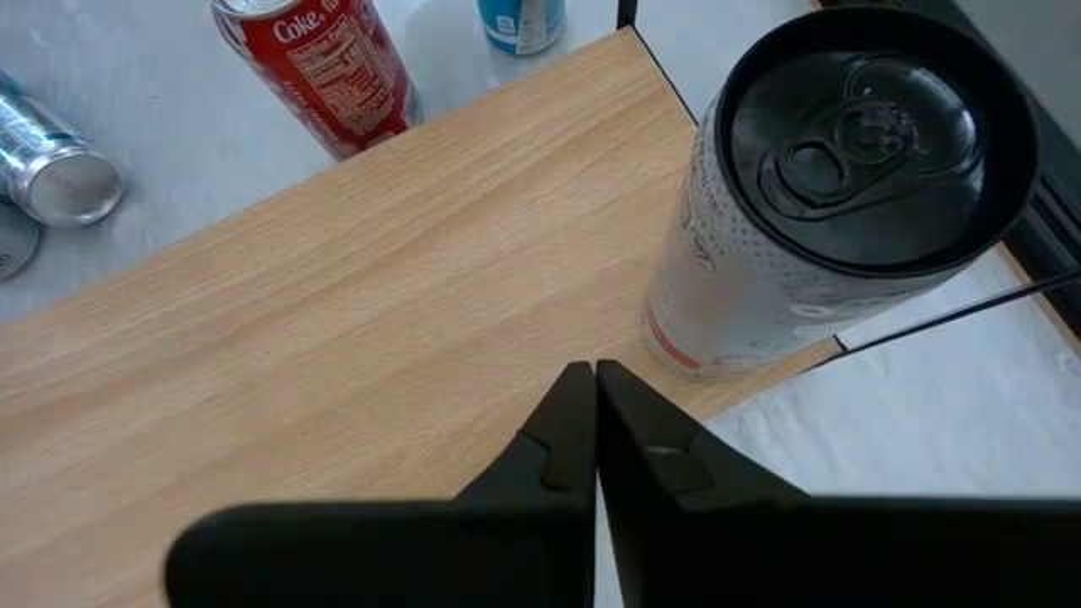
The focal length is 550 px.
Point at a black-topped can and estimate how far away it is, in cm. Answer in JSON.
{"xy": [862, 176], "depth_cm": 10.3}
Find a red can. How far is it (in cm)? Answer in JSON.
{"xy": [313, 44], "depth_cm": 22.8}
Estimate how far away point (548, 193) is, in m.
0.27
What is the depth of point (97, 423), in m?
0.26
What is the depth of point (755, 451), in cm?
27.4
